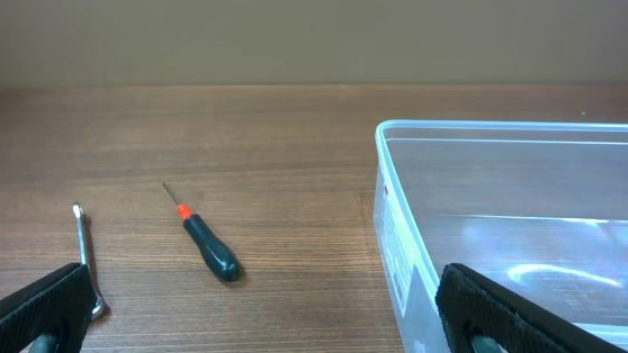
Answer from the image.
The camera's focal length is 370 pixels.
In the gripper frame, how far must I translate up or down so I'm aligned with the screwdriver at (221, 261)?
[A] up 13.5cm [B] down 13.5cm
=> [B]
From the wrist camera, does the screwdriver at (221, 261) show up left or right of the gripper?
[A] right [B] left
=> [B]
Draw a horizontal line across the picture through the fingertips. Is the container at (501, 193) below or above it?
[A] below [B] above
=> [B]
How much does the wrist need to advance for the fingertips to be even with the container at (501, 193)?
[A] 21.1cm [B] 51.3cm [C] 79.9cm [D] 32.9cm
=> [A]
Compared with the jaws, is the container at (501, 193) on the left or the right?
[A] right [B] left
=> [A]
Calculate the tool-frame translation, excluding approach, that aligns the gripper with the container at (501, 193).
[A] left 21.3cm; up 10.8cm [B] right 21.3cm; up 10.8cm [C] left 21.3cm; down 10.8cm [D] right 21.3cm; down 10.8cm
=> [D]
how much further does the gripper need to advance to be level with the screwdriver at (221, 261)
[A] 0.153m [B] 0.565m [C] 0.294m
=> [A]
